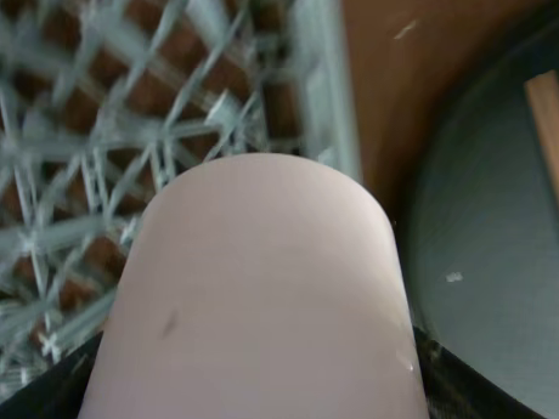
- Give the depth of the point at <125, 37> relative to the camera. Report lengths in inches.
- It's roughly 10.2 inches from the lens.
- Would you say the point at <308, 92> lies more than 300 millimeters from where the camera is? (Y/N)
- N
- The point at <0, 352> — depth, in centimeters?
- Depth: 27.9 centimeters.
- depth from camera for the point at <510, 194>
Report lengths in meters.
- Maybe 0.276 meters.
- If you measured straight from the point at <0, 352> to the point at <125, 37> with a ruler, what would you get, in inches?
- roughly 9.6 inches
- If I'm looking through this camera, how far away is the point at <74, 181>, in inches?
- The point at <74, 181> sits about 10.6 inches away.
